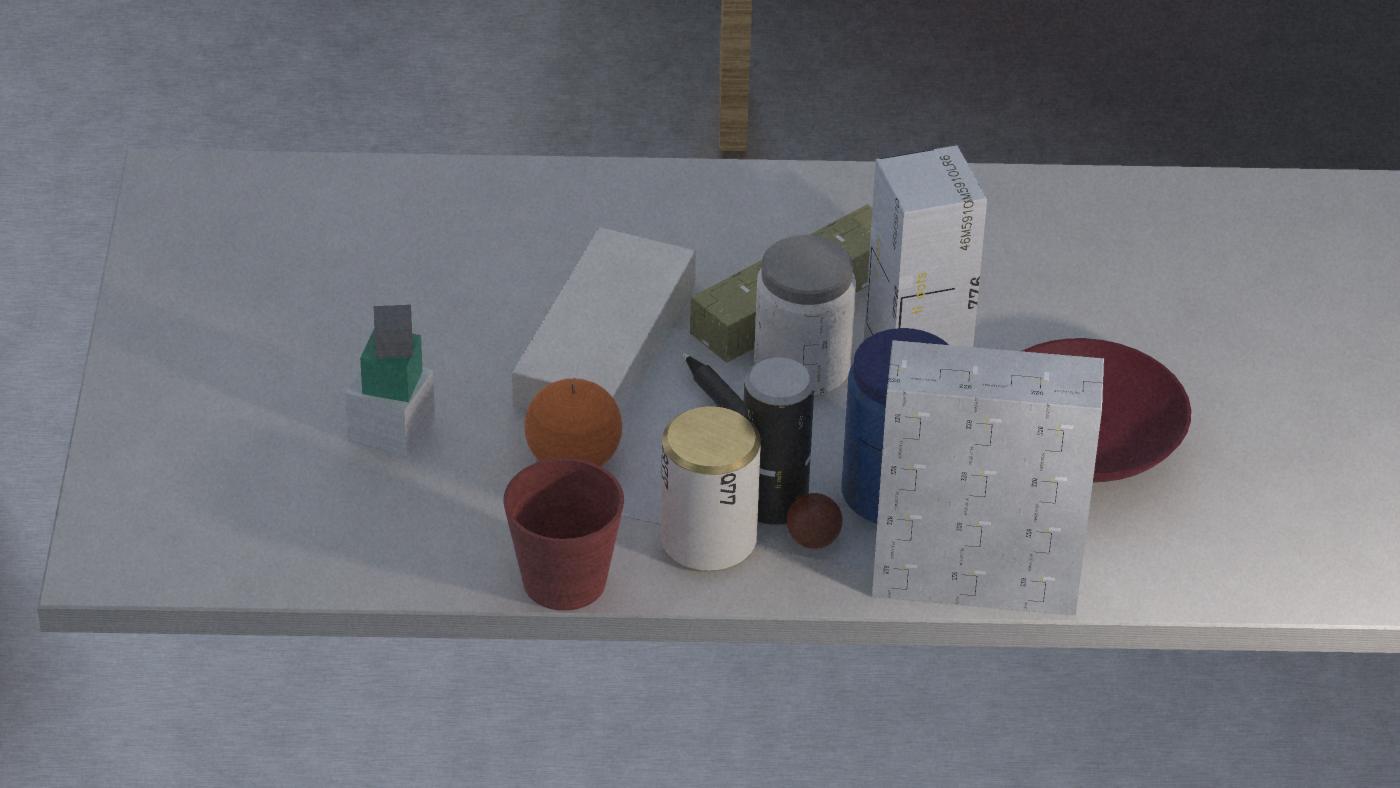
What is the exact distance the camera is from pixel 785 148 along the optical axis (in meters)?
4.474

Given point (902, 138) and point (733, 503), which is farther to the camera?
point (902, 138)

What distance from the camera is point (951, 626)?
2.708m

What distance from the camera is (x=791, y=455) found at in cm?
272.3

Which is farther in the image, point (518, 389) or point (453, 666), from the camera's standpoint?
point (453, 666)

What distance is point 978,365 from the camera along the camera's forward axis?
2600 millimetres

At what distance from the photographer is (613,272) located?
115.66 inches

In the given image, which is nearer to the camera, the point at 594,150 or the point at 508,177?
the point at 508,177

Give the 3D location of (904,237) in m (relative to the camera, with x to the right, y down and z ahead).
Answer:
(0.158, -0.121, 2.762)

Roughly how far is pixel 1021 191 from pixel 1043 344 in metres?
0.247

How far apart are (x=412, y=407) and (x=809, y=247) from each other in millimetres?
340

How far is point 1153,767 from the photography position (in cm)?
371.9

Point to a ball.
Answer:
[814,520]

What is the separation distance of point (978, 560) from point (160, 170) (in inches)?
33.31

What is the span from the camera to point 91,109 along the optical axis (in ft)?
14.781

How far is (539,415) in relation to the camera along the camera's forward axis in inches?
109.27

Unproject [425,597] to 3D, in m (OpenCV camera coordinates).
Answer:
(-0.208, 0.154, 2.711)

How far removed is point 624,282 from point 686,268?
55 millimetres

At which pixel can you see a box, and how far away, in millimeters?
(986, 476), 2623 millimeters
